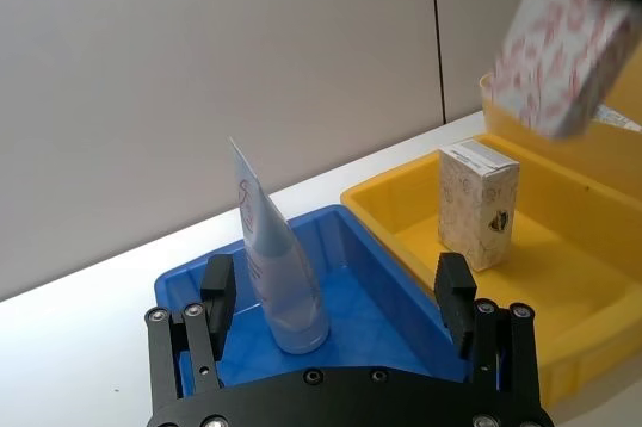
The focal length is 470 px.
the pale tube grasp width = 38 millimeters
